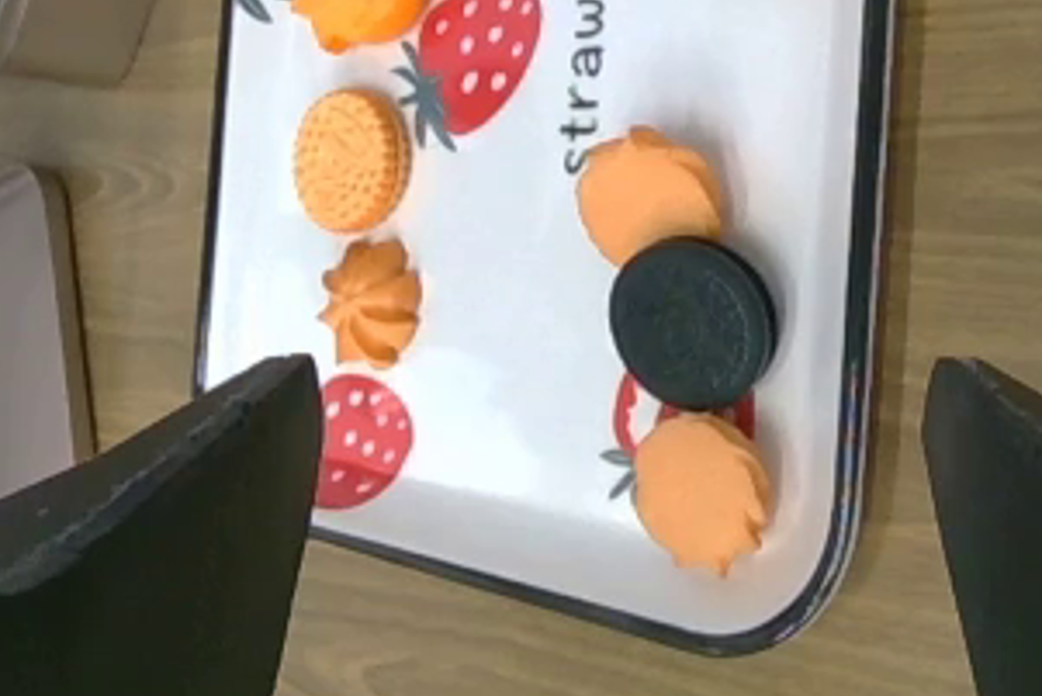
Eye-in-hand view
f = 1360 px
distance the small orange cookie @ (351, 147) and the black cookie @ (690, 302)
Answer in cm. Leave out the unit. 15.1
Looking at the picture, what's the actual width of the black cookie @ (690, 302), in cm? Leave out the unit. 4.5
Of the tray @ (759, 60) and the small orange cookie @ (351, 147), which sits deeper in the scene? small orange cookie
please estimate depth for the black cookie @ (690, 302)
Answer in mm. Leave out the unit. 350
